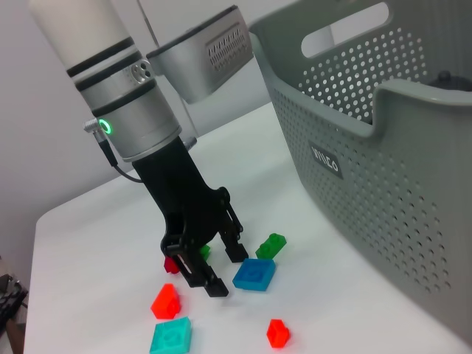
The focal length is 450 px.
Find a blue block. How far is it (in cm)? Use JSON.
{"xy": [254, 274], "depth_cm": 41.9}
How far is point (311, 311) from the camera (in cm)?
37.6
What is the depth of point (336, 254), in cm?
42.2
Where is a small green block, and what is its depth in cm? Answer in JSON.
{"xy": [269, 248], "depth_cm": 44.8}
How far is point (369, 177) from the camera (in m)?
0.30
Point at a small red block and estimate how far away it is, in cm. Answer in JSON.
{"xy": [166, 306], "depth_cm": 42.4}
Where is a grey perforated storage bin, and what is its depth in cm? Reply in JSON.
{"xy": [387, 173], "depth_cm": 27.5}
